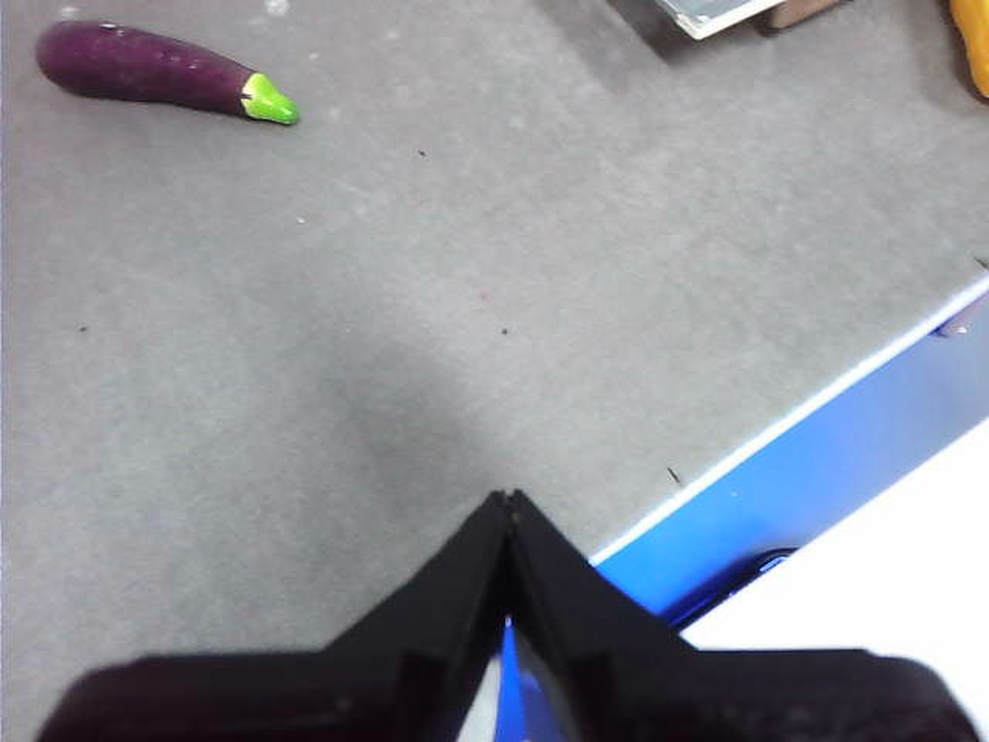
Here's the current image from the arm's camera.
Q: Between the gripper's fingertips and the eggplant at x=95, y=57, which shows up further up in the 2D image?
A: The eggplant at x=95, y=57.
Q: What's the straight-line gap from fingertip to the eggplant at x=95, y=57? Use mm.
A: 447 millimetres.
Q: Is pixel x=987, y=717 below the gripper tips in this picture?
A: Yes.
